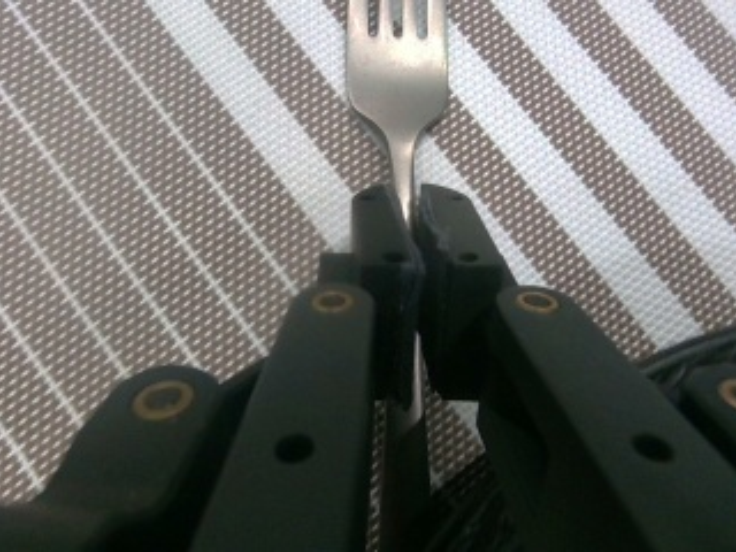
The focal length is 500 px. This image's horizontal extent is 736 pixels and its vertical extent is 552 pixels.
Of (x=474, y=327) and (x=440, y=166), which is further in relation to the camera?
(x=440, y=166)

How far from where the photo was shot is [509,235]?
112 mm

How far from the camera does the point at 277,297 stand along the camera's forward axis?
0.353 feet

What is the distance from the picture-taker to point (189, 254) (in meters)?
0.11

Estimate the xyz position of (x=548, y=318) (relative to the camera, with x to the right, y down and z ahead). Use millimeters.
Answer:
(27, 6, 73)

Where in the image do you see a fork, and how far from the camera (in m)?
(399, 79), 0.105 m

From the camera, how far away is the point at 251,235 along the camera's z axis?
0.357 feet

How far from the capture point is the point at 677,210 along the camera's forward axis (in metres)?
0.12

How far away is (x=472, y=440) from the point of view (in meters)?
0.10

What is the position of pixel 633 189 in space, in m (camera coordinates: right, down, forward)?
(0.062, -0.020, 0.115)

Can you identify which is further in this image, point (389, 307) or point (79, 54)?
point (79, 54)

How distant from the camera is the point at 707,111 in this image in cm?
11.9

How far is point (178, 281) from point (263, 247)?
19 mm

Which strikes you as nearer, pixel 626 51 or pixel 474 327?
pixel 474 327

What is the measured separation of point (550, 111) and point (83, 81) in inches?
4.23

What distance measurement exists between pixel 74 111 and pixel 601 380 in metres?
0.12

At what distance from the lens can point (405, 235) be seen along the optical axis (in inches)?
3.49

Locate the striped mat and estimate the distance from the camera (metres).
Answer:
(116, 173), 0.109 metres

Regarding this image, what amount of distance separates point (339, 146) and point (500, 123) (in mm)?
38
